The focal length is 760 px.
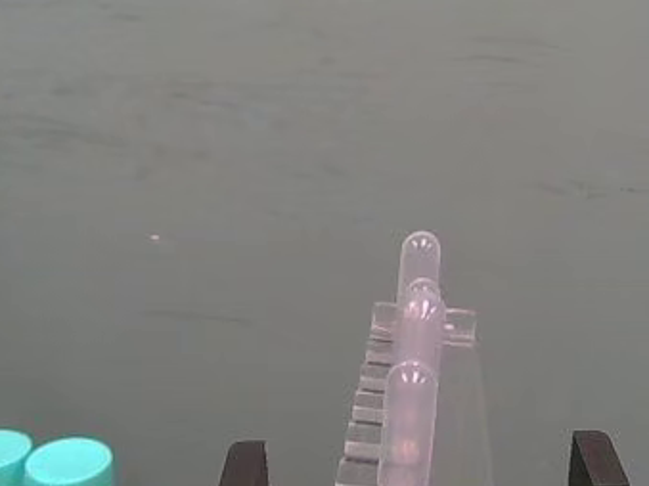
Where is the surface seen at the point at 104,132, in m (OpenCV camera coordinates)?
(-0.229, -0.116, 0.805)

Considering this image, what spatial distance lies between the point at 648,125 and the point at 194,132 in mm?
452

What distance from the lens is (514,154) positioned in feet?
2.39

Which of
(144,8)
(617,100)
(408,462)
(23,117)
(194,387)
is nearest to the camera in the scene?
(408,462)

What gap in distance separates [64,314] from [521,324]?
1.658ft

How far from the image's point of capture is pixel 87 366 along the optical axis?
0.89 meters

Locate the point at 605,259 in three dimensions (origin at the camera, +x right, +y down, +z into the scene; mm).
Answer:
(283, 17, 739)

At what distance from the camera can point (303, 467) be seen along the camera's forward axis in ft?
2.91

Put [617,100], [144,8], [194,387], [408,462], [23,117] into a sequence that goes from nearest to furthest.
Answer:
[408,462]
[617,100]
[144,8]
[23,117]
[194,387]

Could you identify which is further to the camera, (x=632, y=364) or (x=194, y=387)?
(x=194, y=387)

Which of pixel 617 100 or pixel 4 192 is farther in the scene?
pixel 4 192

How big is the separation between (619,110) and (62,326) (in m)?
0.64

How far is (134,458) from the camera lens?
3.012ft

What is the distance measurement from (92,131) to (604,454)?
29.12 inches

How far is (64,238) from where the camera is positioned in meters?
0.85

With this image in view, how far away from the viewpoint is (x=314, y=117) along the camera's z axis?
0.76 m

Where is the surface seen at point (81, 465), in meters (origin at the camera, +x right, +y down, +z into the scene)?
(-0.097, 0.090, 0.317)

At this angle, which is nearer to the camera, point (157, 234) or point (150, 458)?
point (157, 234)

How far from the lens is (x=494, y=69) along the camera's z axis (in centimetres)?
70.8

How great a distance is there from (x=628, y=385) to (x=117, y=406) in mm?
571

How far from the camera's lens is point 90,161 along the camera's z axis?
2.680 feet

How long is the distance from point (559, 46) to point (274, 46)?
0.28 metres

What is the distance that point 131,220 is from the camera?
2.718ft
